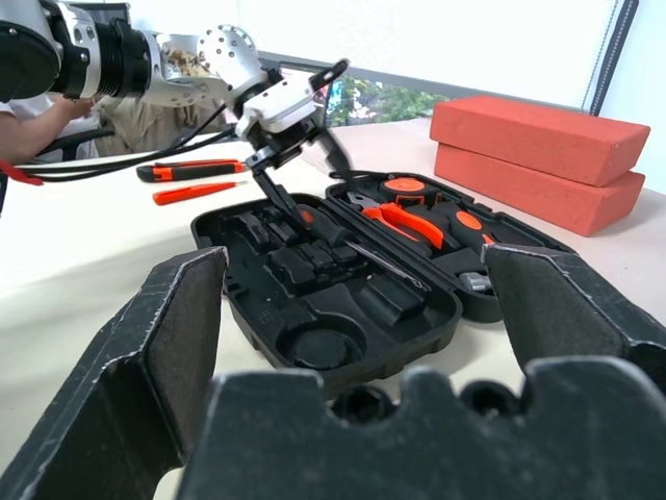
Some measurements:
The surface at <618, 299> has a depth from the camera of 2.5 inches.
By my estimate, the surface at <390, 363> is 10.1 inches from the camera.
From the viewpoint of this photo, the surface at <333, 138> is 14.4 inches away.
From the viewpoint of this photo, the utility knife at <191, 169> is 21.5 inches away.
Checking the surface at <430, 160> against the thin orange screwdriver at <198, 190>, the farther from the camera turns out to be the surface at <430, 160>.
The range from the camera to the surface at <210, 163> is 22.4 inches.
The camera's distance to the surface at <528, 192> comes out to 18.8 inches.
